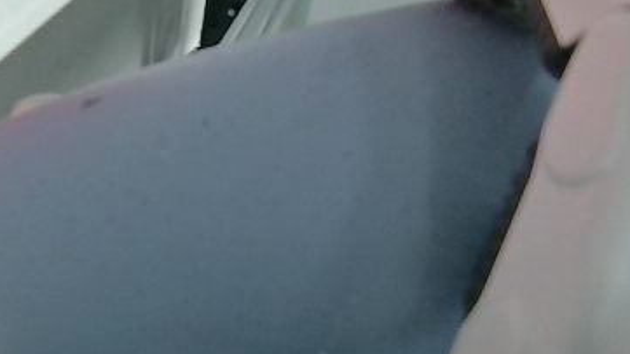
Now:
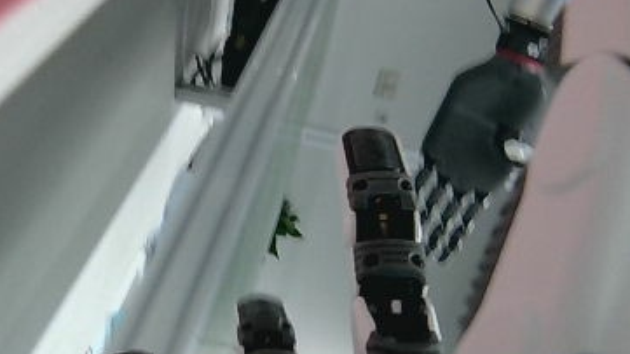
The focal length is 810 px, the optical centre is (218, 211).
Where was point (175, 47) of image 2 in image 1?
[141, 59]
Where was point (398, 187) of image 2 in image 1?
moved
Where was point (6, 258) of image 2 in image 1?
out of view
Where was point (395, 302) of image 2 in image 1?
moved
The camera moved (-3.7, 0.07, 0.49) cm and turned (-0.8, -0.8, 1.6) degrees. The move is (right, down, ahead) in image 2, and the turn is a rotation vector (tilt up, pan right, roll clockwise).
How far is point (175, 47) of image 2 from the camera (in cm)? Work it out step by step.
In image 1: (141, 59)
Lens distortion: small
With the camera's turn undone = (141, 59) rotated by (0.8, 0.8, -1.6) degrees = (148, 50)
Disparity in x = 148 - 175 = -27 px
Pixels from centre = 148 - 218 = -70 px
Depth = (focal length * move right - pixels from centre * move ahead) / disparity = (810 * (-3.7) - (-70) * 0.49) / (-27) = (-2997 - (-34.3)) / (-27) = -2962.7 / (-27) = 109.7 cm
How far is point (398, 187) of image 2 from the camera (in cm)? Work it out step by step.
In image 1: it moved, so can't triangulate
Depth by eye ~ 21.7 cm
